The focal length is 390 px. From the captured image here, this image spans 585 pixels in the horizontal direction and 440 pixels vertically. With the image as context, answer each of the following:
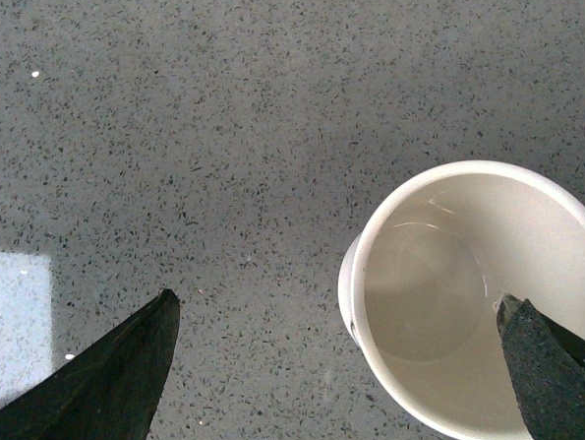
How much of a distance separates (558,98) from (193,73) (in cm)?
21.9

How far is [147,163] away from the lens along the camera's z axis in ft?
0.732

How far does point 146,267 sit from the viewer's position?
0.697 feet

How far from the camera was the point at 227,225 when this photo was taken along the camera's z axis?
216 mm

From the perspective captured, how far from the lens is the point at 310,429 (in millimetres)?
196

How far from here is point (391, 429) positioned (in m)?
0.196

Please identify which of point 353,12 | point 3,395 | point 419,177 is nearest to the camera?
point 419,177

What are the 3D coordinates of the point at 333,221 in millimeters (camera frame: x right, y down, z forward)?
(23, 1, 216)

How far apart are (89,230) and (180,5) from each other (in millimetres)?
148

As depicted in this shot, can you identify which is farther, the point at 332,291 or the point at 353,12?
the point at 353,12

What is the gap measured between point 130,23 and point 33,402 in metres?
0.241

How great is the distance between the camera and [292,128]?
22.6 cm

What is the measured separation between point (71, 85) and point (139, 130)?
5.2 centimetres

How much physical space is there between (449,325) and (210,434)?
13.5cm

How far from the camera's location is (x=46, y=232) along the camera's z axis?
21.6 centimetres

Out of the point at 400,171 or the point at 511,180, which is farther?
the point at 400,171

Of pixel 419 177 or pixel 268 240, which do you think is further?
pixel 268 240

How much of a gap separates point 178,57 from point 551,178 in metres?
0.230

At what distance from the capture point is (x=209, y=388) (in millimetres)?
201

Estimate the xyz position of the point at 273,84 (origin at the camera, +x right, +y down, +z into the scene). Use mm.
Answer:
(-11, -80, 232)

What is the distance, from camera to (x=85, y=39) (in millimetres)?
241

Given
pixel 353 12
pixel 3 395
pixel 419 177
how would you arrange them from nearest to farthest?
pixel 419 177
pixel 3 395
pixel 353 12

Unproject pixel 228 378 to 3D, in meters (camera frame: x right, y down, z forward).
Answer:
(-0.033, 0.082, 0.202)
